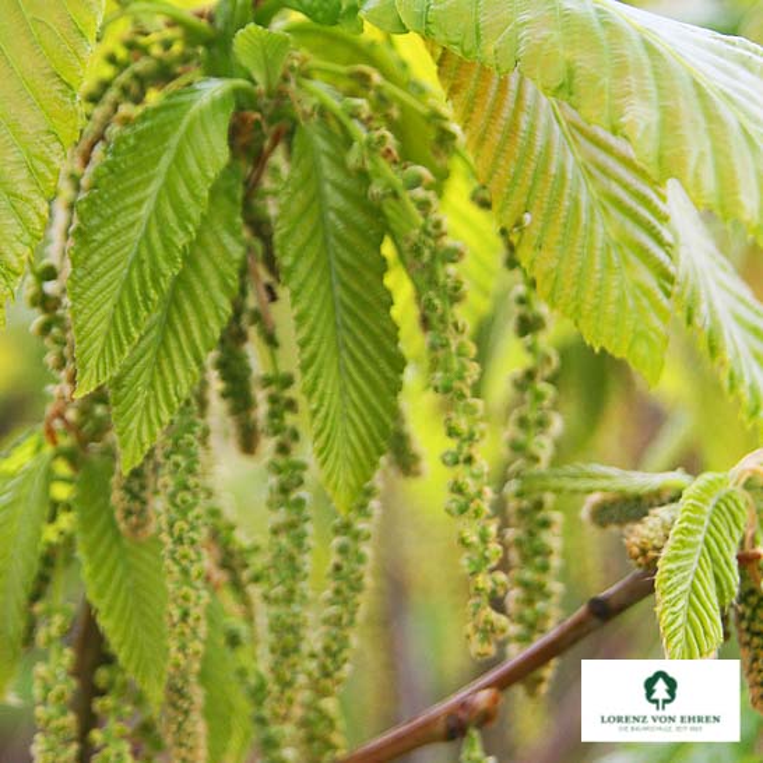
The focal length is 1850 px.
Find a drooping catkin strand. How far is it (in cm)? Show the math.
Location: (440, 336)
Endpoints: (365, 67), (503, 637)
Apparent span = √((503 − 365)² + (637 − 67)²) = 586 px
Actual span ≈ 11.9 cm
Depth = focal length × actual span / apparent span = 1850 × 11.9 / 586 = 37.6 cm
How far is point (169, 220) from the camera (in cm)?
36.7
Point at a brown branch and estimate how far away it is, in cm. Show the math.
Location: (502, 677)
Endpoints: (343, 760), (653, 576)
Apparent span = √((653 − 343)² + (760 − 576)²) = 360 px
Actual span ≈ 8.1 cm
Depth = focal length × actual span / apparent span = 1850 × 8.1 / 360 = 41.6 cm
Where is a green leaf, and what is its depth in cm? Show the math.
Location: (340, 309)
Endpoints: (317, 122), (351, 502)
Apparent span = √((351 − 317)² + (502 − 122)²) = 382 px
Actual span ≈ 7.9 cm
Depth = focal length × actual span / apparent span = 1850 × 7.9 / 382 = 38.3 cm
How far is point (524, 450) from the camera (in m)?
0.411
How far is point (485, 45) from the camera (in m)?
0.344
